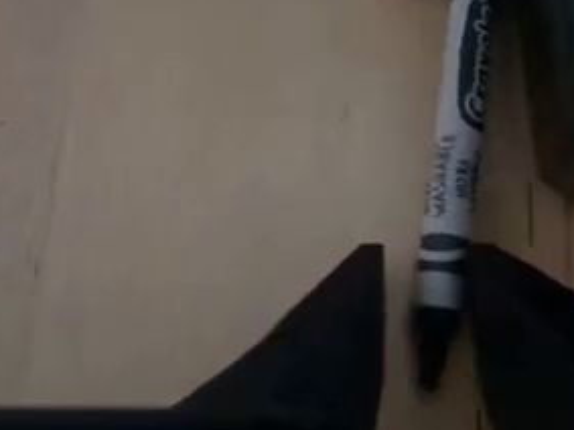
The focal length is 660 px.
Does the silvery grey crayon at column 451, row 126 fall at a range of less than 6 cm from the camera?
No.
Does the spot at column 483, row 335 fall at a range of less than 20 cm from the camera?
Yes.
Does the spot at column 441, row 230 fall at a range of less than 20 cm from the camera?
Yes.
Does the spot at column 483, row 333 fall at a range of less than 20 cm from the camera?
Yes.
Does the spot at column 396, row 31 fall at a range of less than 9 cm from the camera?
No.
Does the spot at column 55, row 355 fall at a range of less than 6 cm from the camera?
No.
